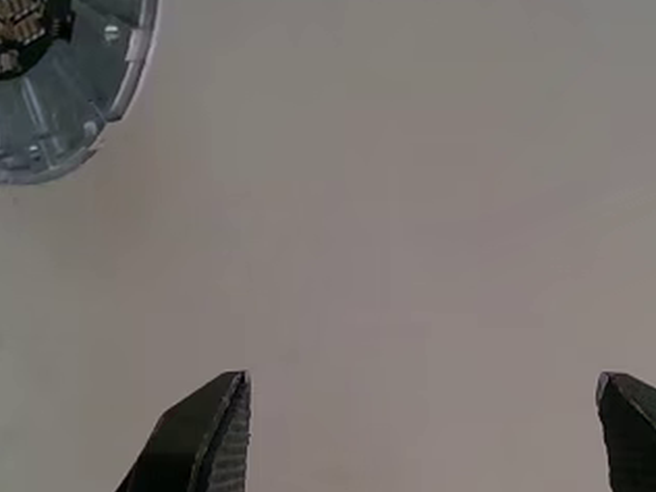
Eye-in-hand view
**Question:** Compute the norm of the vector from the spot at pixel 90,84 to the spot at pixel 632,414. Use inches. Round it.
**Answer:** 4 in

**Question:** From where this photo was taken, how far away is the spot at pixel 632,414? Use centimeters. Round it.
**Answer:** 9 cm

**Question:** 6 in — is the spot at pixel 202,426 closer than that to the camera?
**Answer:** yes

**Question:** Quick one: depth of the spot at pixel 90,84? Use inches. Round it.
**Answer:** 6 in

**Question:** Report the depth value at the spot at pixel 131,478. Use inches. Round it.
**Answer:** 3 in

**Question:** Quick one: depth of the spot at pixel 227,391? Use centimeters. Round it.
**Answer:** 10 cm

